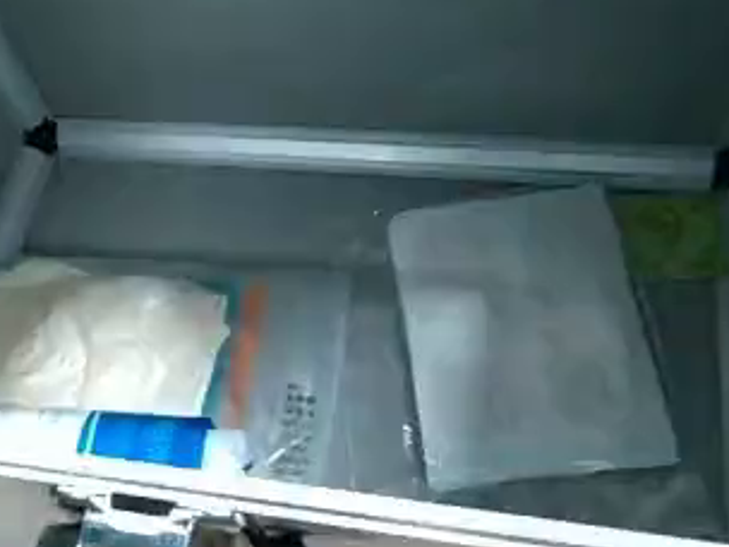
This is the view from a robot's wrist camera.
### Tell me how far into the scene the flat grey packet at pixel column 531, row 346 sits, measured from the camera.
274 mm

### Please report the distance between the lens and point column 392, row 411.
273 mm

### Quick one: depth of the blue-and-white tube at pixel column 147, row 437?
241 mm

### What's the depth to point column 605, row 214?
293 mm

